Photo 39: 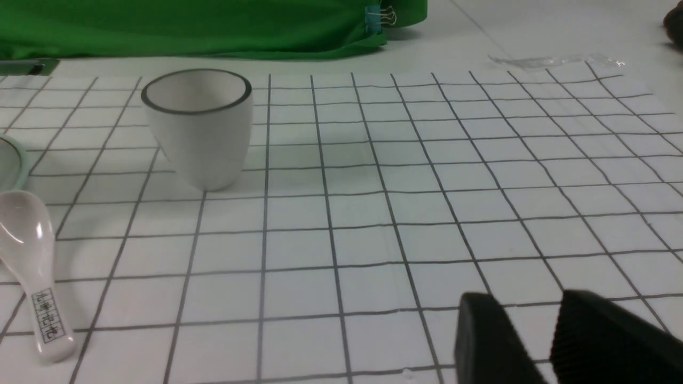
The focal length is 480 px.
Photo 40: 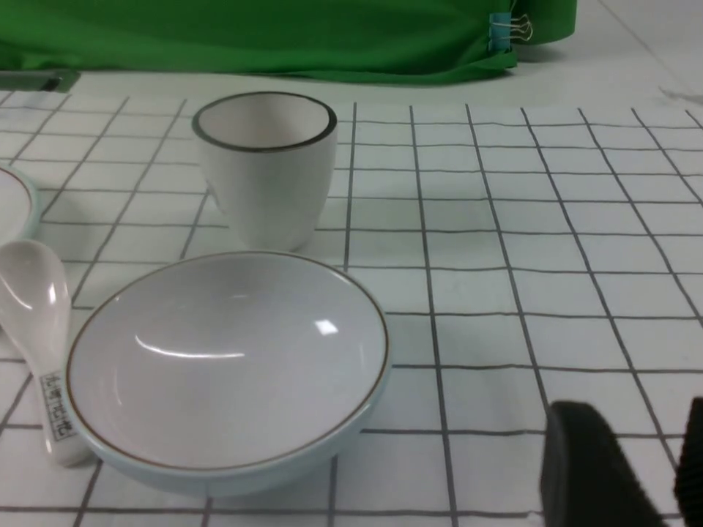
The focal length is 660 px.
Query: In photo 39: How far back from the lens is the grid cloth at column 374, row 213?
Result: Approx. 374 mm.
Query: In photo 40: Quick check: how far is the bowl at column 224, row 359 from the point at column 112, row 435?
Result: Approx. 73 mm.
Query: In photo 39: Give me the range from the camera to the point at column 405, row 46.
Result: Approx. 661 mm.
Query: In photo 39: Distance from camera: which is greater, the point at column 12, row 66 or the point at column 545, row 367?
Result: The point at column 12, row 66.
